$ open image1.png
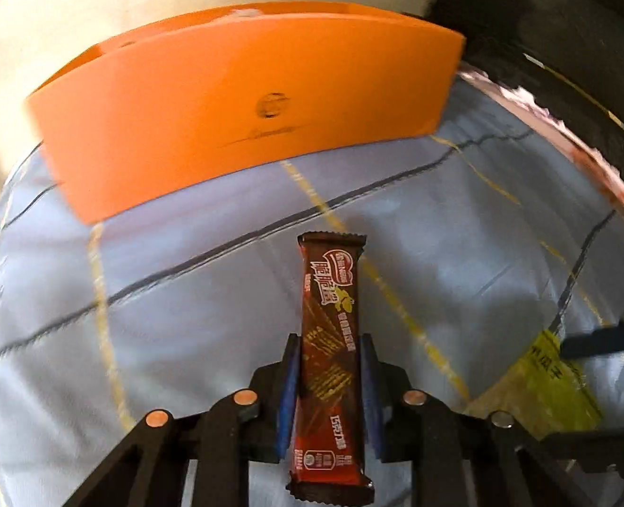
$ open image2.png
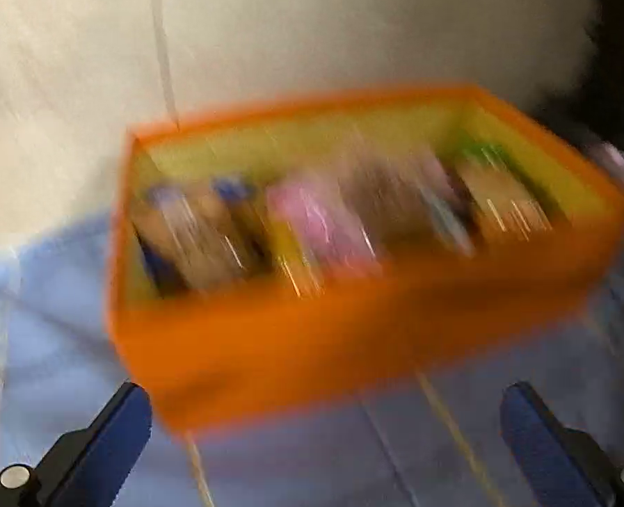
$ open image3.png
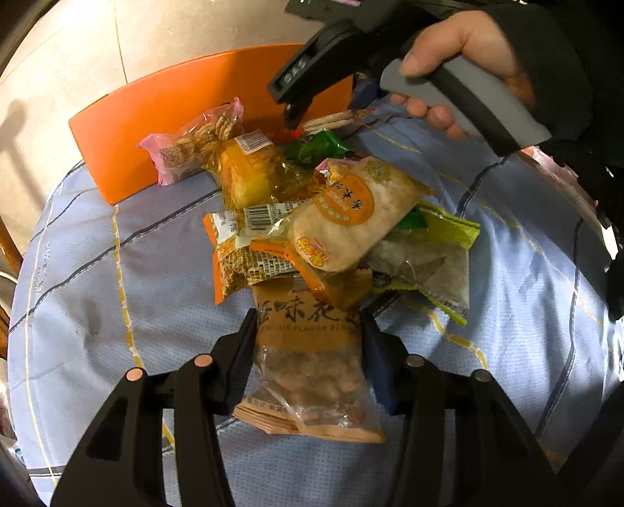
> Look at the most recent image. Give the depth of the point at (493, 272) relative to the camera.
The point at (493, 272) sits 13.5 cm from the camera.
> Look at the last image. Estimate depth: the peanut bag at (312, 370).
Measured from the camera, the peanut bag at (312, 370) is 8.9 cm away.
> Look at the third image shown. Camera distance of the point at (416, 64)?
Relative to the camera, the point at (416, 64) sits at a depth of 10.8 cm.
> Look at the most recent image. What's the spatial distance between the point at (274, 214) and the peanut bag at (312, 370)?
The 3D distance between the point at (274, 214) and the peanut bag at (312, 370) comes to 8.8 cm.
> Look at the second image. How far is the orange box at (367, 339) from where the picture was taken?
The orange box at (367, 339) appears at a camera distance of 21.4 cm.
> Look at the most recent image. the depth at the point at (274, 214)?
The camera sees the point at (274, 214) at a depth of 13.8 cm.
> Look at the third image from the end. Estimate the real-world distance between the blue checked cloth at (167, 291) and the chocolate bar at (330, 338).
The real-world distance between the blue checked cloth at (167, 291) and the chocolate bar at (330, 338) is approximately 9.7 cm.
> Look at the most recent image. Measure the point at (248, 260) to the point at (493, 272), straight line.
The estimated distance from the point at (493, 272) to the point at (248, 260) is 16.5 cm.
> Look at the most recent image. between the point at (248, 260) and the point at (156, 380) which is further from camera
Of the point at (248, 260) and the point at (156, 380), the one with the larger depth is the point at (248, 260).
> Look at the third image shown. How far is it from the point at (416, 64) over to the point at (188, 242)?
From the point at (416, 64) to the point at (188, 242) it is 20.1 cm.
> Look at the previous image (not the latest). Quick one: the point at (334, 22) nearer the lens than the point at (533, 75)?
Yes.
